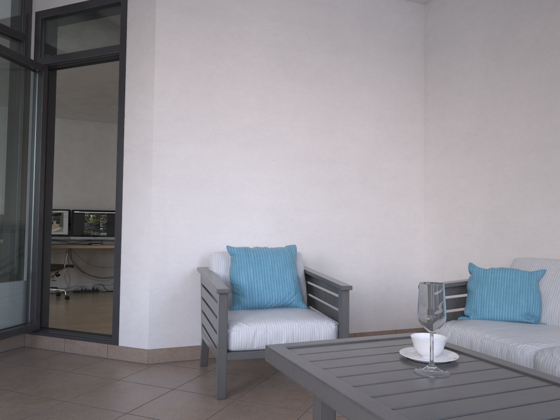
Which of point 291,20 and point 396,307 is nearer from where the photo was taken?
point 291,20

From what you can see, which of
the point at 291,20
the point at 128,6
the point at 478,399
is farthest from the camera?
the point at 291,20

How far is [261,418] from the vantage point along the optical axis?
92.7 inches

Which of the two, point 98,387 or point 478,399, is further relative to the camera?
point 98,387

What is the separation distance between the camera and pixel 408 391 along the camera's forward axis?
4.48 ft

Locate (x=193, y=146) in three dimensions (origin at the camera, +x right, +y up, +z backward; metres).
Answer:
(-0.61, 0.45, -3.43)

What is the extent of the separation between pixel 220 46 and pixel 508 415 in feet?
10.0

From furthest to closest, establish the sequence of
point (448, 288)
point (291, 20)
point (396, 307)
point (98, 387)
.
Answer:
point (396, 307) > point (291, 20) > point (448, 288) > point (98, 387)

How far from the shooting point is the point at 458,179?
3810 millimetres

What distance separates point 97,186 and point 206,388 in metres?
5.69

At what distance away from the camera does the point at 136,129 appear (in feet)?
11.1

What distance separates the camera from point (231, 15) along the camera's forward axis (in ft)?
11.7

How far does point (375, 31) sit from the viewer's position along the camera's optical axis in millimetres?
4041

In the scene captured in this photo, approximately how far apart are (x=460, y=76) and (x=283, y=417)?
2889mm

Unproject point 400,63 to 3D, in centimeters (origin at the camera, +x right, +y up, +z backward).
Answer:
(103, 124, -413)

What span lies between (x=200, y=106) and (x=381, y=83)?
1.56 m

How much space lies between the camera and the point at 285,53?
3.72 metres

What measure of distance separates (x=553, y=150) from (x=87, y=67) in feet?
14.5

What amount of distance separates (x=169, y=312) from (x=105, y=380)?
1.96 ft

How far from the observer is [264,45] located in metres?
3.66

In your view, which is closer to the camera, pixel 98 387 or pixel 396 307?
pixel 98 387

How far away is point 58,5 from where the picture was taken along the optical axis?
3716 mm

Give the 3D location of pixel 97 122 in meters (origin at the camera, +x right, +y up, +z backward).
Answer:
(-2.91, 1.40, -7.75)
